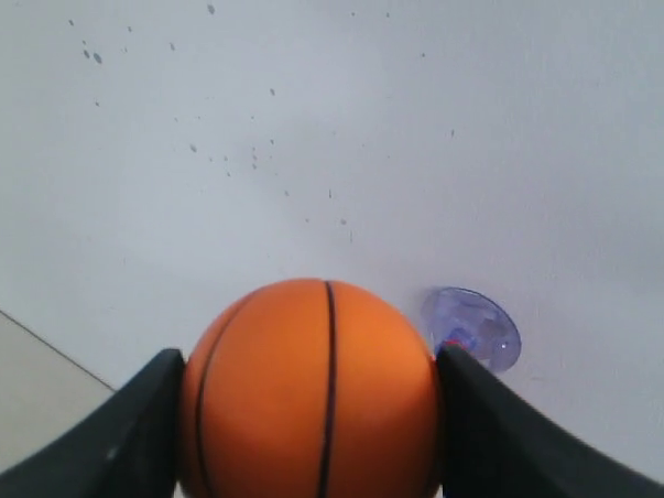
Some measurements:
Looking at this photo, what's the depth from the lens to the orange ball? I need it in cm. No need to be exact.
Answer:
9cm
